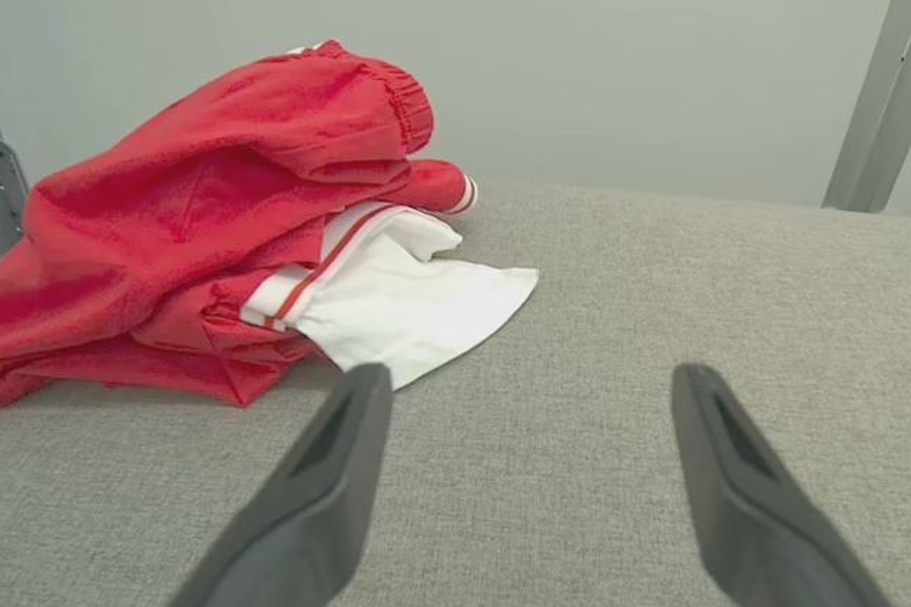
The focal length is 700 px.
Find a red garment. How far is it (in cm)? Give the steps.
Pixel: (169, 221)
Edge pixels: (87, 160), (227, 400)
Size in the image = sqrt((227 - 87)^2 + (400 - 160)^2) = 278 px
True size: about 10.7 cm
Distance = focal length * true size / size in the image = 700 * 10.7 / 278 = 26.9 cm
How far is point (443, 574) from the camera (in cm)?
23.7
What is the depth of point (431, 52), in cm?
73.5
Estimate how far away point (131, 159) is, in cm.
26.3
